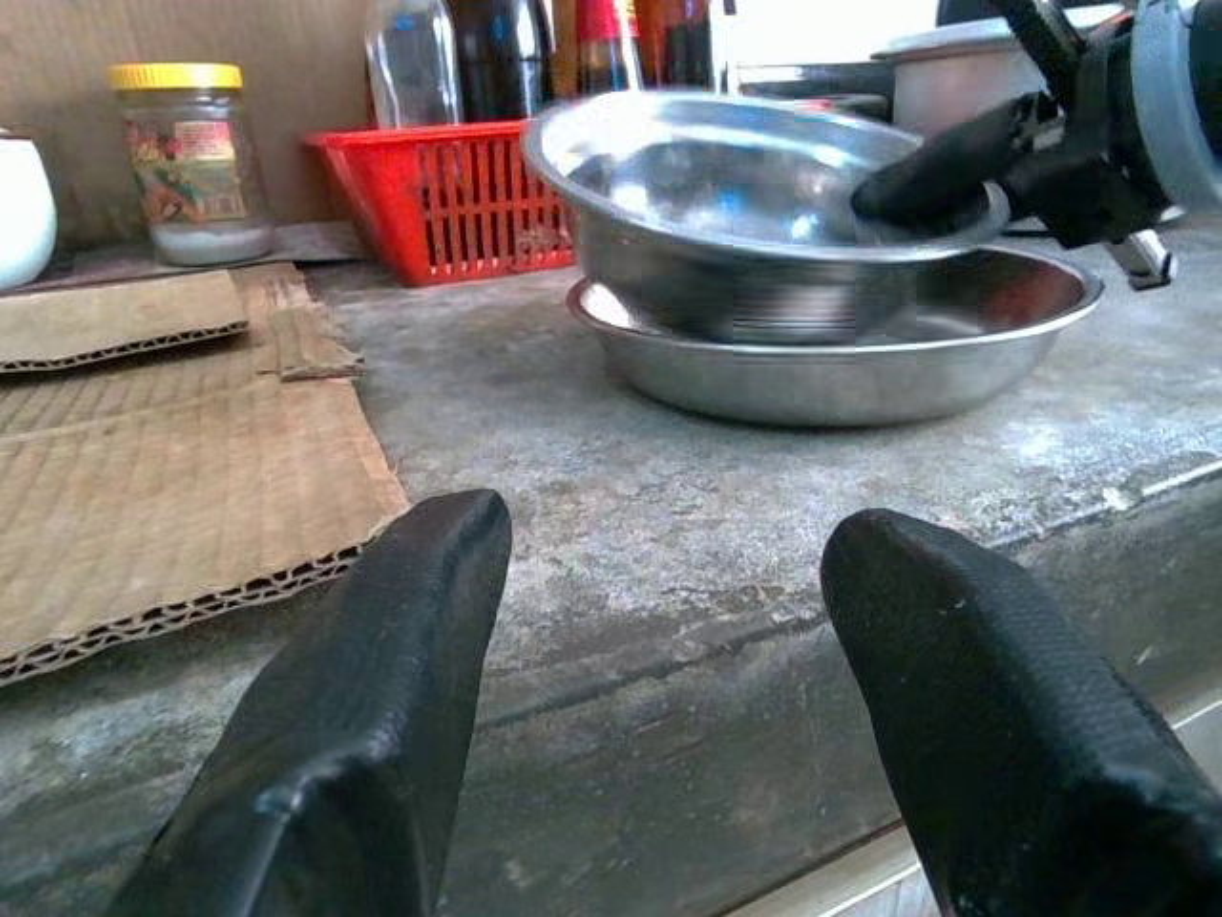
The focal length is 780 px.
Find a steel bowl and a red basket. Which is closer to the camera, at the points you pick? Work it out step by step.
Steel bowl: pixel (707, 199), depth ≈ 28.8 cm
Red basket: pixel (443, 199), depth ≈ 41.6 cm
Compare the depths: 28.8 < 41.6
Closer: steel bowl
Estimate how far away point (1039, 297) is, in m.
0.256
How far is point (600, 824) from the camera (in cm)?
14.5
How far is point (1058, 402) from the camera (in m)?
0.231
